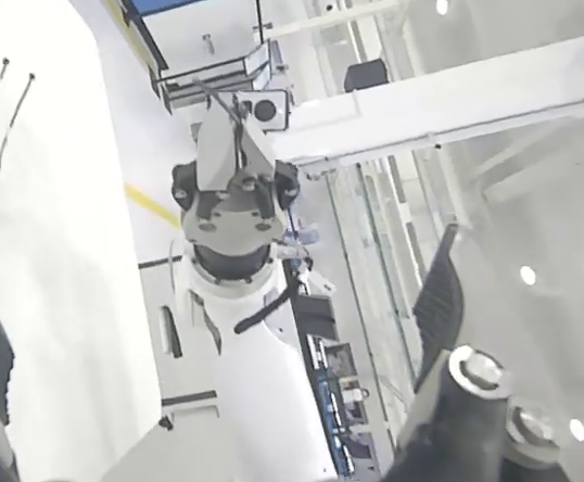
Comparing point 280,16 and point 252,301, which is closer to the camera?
point 252,301

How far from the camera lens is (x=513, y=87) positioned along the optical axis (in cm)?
305.6

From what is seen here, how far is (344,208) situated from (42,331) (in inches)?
194.91

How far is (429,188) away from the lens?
5.283 m

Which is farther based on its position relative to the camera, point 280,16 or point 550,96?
point 280,16

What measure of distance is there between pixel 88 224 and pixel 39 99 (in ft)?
0.523

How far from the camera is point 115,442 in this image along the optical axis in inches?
20.21

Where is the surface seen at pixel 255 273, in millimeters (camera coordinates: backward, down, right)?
(-391, 25, -29)

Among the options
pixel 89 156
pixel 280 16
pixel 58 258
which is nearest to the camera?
pixel 58 258

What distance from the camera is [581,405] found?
432.5cm

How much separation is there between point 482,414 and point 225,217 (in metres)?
0.255

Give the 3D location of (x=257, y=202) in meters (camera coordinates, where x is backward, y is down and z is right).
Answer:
(-0.322, -0.025, -0.023)

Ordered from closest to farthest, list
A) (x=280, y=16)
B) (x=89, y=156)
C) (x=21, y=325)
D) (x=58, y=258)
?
1. (x=21, y=325)
2. (x=58, y=258)
3. (x=89, y=156)
4. (x=280, y=16)

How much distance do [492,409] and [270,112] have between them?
1.080 ft

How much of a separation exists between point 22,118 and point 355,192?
195.30 inches

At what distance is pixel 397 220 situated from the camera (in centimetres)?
535.3

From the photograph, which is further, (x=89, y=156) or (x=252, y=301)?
(x=89, y=156)

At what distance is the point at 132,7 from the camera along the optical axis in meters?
2.997

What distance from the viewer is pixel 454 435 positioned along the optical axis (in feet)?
0.269

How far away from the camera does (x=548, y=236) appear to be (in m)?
4.309

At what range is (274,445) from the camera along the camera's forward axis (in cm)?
44.1

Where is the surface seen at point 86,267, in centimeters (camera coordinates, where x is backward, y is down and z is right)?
(-53.6, 3.2, -23.5)

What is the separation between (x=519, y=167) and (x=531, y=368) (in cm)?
475.1
